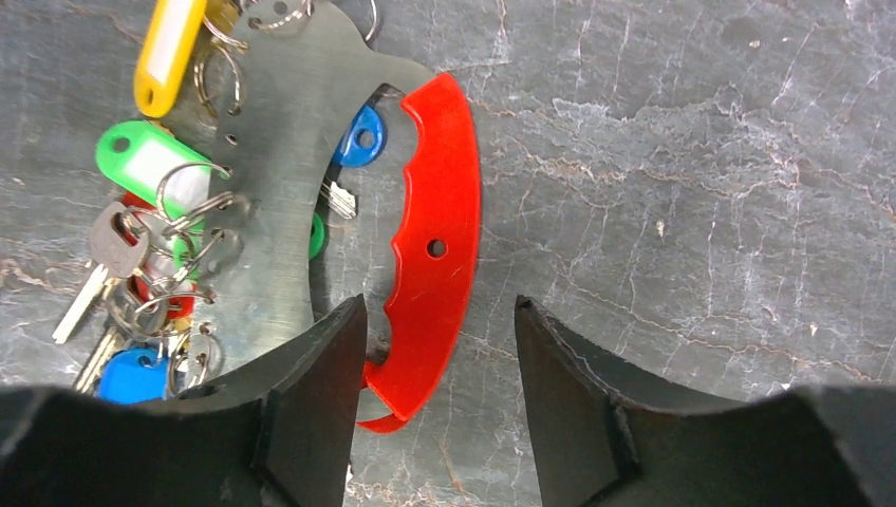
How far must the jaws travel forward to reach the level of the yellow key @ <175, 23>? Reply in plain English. That'd be 0.061 m.
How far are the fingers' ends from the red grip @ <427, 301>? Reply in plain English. I estimate 0.007 m.
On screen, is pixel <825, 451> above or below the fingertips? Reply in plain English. In the picture, pixel <825, 451> is below the fingertips.
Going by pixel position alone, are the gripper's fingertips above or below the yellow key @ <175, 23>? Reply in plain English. The gripper's fingertips appear below the yellow key @ <175, 23> in the camera image.
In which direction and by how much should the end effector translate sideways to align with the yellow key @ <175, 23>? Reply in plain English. 0.081 m left, approximately.
